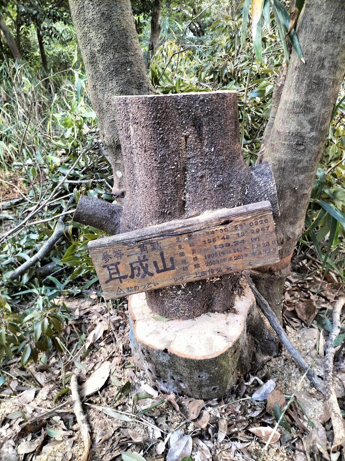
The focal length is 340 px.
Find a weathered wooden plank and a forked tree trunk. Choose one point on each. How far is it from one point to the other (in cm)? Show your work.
Weathered wooden plank: at (186, 250), depth ≈ 76.3 cm
Forked tree trunk: at (186, 178), depth ≈ 78.2 cm
Gap in the image plane ≈ 16.3 cm
Depth gap = 78.2 − 76.3 = 1.9 cm
Total distance = √(gap in the image plane² + depth gap²) = √(16.3² + 1.9²) = 16.4 cm
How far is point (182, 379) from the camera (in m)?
0.907
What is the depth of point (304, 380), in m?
0.978
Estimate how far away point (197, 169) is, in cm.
76.7
